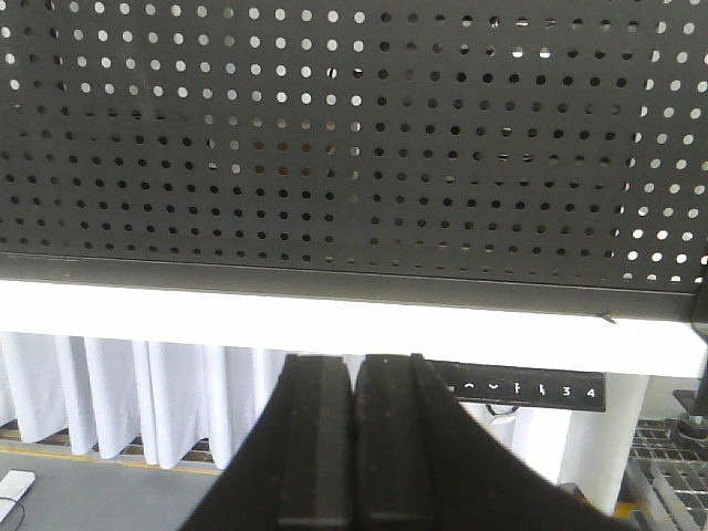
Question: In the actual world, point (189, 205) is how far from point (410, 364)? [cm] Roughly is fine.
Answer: 30 centimeters

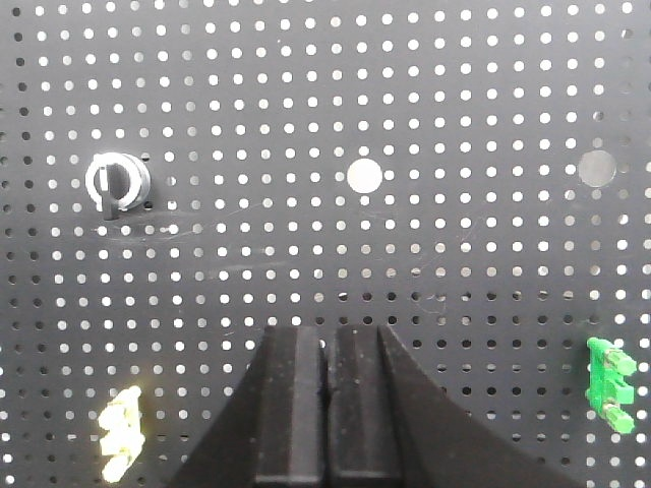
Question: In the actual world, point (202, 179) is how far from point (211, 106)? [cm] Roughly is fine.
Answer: 5 centimeters

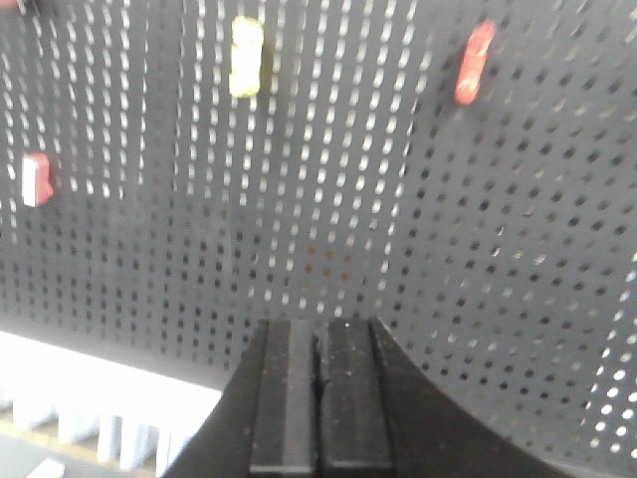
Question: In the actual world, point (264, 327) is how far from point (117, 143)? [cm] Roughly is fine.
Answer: 36 centimeters

